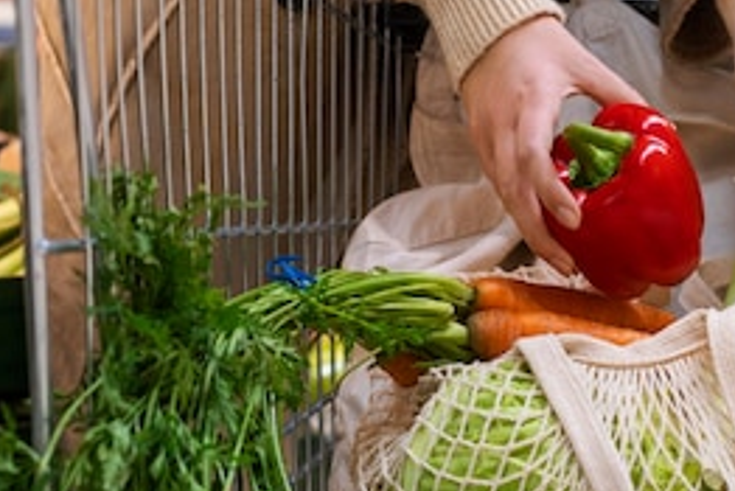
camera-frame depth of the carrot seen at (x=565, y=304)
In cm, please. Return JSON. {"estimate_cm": 147.9}
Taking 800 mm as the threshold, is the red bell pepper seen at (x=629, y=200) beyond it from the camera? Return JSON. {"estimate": true}
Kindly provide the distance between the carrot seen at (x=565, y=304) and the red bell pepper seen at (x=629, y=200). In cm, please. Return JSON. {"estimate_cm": 6.6}
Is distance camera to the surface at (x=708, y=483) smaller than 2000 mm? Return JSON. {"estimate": true}
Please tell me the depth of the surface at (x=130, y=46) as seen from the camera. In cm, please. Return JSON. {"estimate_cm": 166.4}
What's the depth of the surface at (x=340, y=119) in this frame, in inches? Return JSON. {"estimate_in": 70.2}
